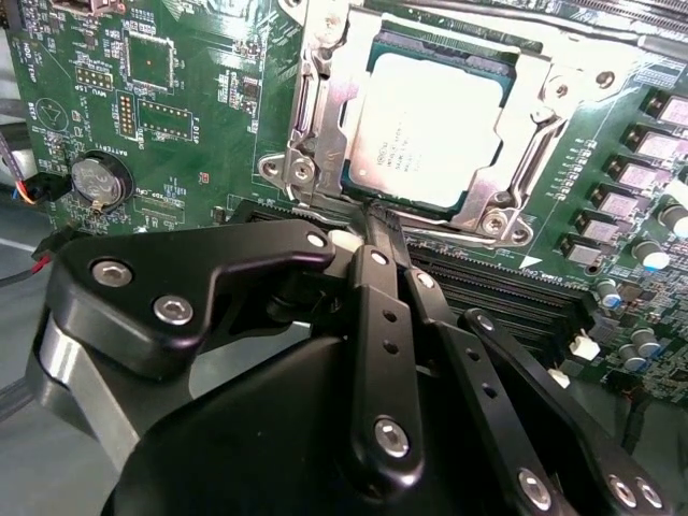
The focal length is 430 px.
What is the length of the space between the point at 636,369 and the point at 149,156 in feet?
0.70

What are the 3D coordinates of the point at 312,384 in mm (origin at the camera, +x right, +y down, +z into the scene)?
(-6, 23, 76)

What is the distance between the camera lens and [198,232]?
0.305 feet

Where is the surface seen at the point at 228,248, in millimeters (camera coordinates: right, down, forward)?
(-25, -1, 93)

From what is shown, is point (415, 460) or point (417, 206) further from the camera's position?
point (417, 206)

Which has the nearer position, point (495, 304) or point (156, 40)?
point (156, 40)

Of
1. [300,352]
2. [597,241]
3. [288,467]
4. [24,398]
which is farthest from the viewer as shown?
[597,241]

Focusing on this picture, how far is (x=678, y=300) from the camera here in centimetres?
16.2

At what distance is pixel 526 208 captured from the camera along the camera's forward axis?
0.491 ft

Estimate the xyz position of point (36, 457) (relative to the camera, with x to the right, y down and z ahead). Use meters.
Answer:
(-0.089, 0.059, 0.123)

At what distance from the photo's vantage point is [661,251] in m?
0.14

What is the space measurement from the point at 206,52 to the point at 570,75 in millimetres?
112

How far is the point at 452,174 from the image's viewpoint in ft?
0.46

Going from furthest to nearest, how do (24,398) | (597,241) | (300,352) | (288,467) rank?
(597,241) → (24,398) → (300,352) → (288,467)

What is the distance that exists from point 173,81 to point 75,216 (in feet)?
0.27

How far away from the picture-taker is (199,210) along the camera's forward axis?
17.2 centimetres

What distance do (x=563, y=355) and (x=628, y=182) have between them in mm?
69

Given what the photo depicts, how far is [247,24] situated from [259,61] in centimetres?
1.1

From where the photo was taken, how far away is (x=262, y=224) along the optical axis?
0.11 metres

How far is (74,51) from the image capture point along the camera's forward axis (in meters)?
0.14

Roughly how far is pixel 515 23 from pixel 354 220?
0.253 feet

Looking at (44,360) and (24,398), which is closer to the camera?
(44,360)

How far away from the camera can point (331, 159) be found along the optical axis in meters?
0.14
